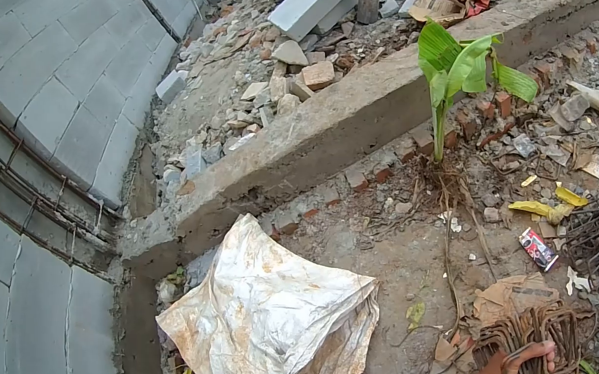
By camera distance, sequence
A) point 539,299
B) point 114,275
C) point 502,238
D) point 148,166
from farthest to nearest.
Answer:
point 148,166, point 114,275, point 502,238, point 539,299

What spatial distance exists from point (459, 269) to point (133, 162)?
1310 mm

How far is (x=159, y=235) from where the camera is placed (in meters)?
0.888

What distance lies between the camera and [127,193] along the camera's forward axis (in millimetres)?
1110

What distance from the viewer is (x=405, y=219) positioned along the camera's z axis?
742 millimetres

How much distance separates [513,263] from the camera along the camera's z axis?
55.0 cm

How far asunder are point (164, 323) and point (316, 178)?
24.28 inches

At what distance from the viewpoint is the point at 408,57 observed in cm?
73.2

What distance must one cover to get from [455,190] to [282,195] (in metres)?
0.473

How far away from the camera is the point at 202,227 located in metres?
0.894

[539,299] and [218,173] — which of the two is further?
[218,173]

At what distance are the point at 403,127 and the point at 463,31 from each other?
34.2cm

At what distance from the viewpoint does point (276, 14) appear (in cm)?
104.8

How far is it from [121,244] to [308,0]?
1.092 meters

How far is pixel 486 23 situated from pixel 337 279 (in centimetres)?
81.5

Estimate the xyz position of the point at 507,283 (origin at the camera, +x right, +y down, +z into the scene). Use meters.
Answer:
(0.445, 0.224, 0.527)

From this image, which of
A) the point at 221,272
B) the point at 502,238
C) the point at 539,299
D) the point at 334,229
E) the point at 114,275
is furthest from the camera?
the point at 114,275

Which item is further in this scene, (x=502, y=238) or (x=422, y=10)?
(x=422, y=10)

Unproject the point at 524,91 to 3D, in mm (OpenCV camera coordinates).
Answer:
(405, -177, 422)

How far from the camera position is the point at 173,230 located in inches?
34.96

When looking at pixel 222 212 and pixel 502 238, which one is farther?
pixel 222 212

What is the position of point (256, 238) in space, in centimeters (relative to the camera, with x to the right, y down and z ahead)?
(-12.2, 14.2, 83.3)

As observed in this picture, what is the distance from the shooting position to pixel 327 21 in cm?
102.0
